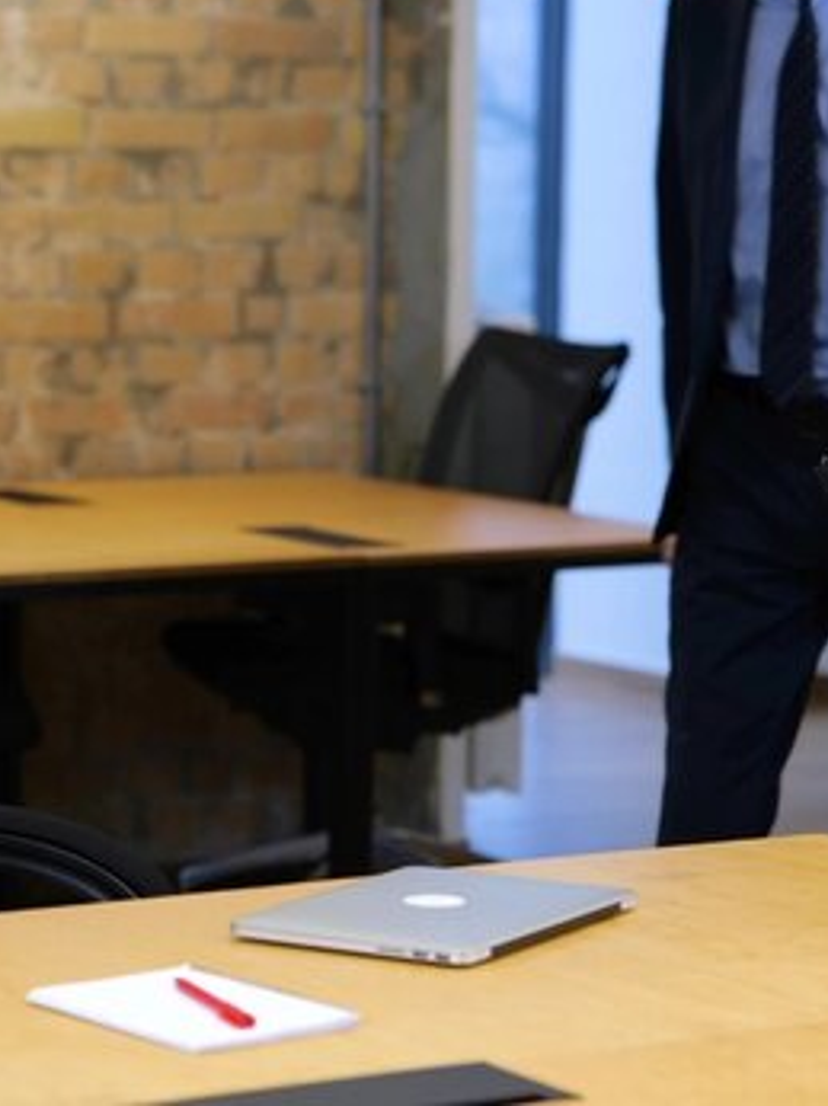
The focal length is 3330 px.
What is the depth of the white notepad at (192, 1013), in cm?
240.2
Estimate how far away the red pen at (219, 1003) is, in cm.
239.0
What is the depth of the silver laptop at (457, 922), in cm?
268.8
